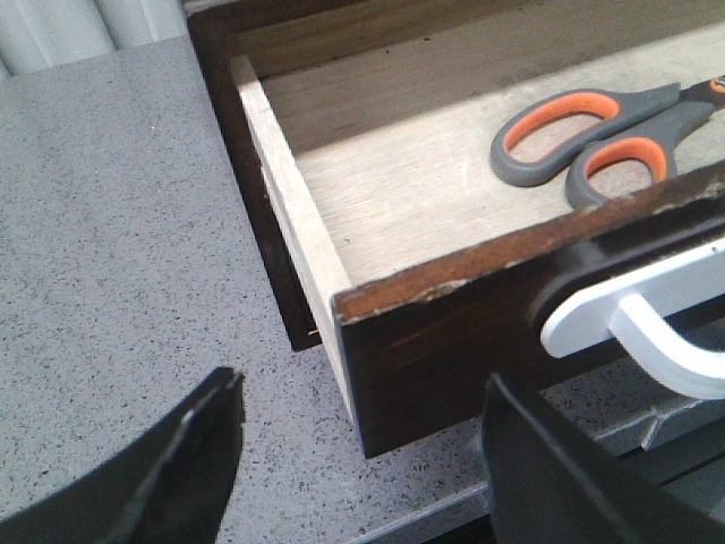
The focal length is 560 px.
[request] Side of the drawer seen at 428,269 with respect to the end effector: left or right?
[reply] right
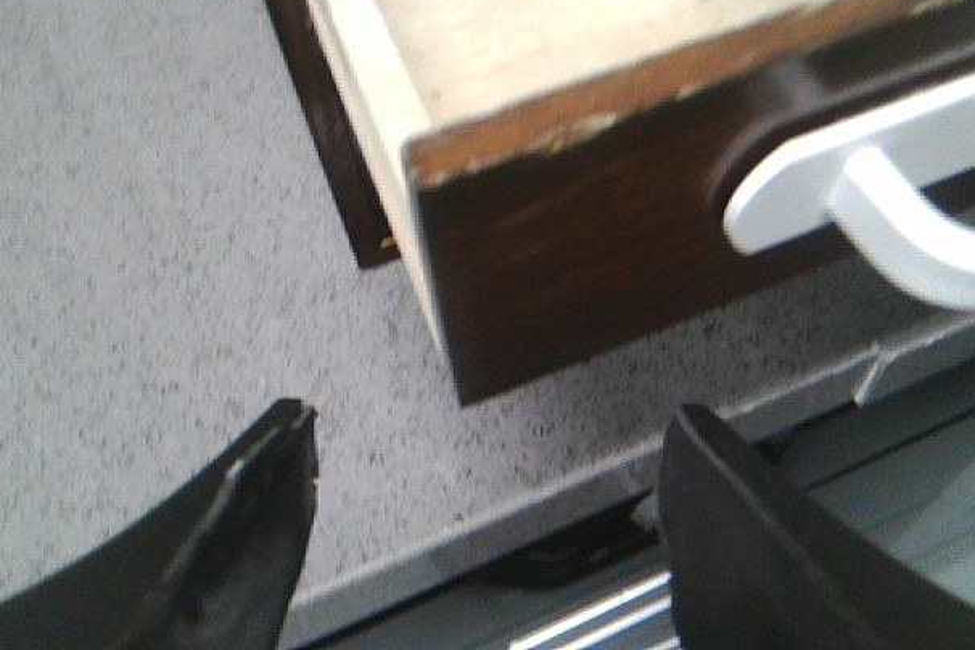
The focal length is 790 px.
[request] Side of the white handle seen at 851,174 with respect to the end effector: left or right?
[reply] right
